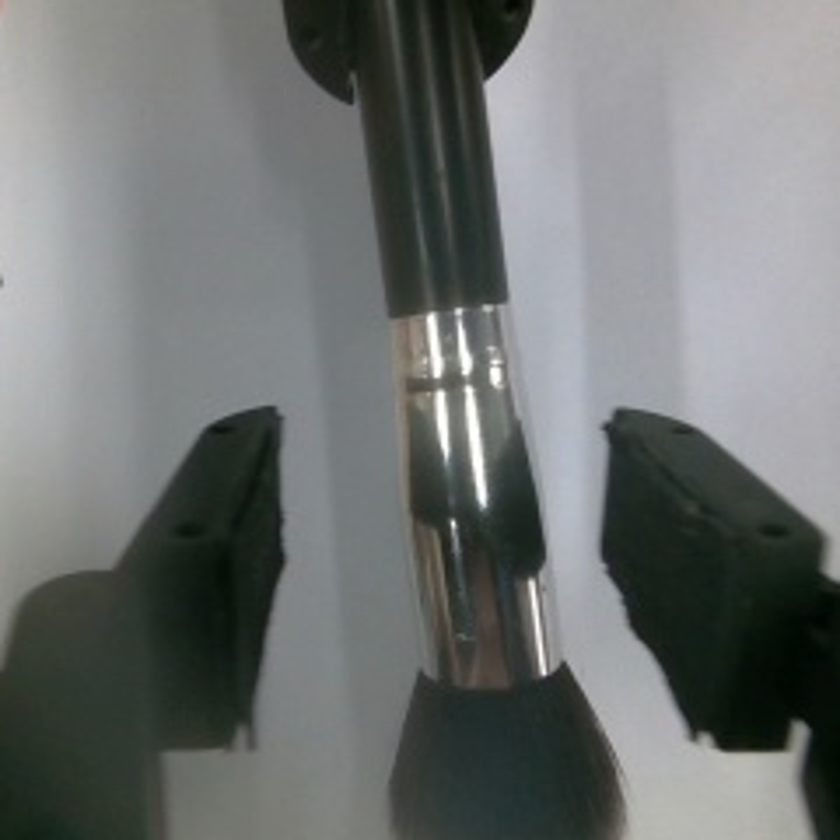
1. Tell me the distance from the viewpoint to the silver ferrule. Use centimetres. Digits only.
8.7
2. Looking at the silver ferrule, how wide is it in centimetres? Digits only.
1.5
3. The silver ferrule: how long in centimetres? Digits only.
4.4
